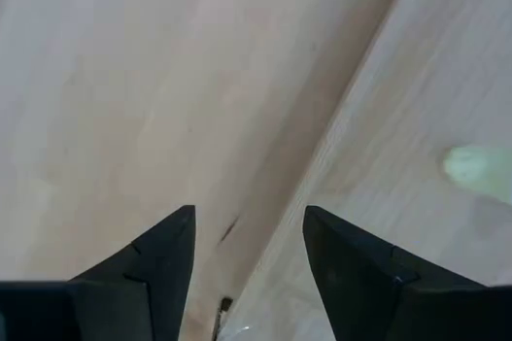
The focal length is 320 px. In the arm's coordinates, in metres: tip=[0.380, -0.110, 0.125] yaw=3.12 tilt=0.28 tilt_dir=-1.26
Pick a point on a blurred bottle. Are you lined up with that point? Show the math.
Blurred bottle: pixel (480, 172)
Going straight down, the gripper lands at: (250, 180)
Offset right in the picture ≈ 0.131 m
Offset up in the picture ≈ 0.011 m
Picture right, in the arm's axes = (cos(yaw), sin(yaw)) = (cos(3.12), sin(3.12)) = (-1.000, 0.022)
Picture up, in the arm's axes = (-sin(yaw), cos(yaw)) = (-0.022, -1.000)
Move = offset right × picture right + offset up × picture up = 0.131 × (-1.000, 0.022) + 0.011 × (-0.022, -1.000) = (-0.131, -0.008) m
Goal = tip + move = (0.380, -0.110) + (-0.131, -0.008) = (0.249, -0.118) m
Length of the move = √((-0.131)² + (-0.008)²) = 0.131 m
Lined up (within 0.02 m)? 0.131 ≥ 0.02, so no
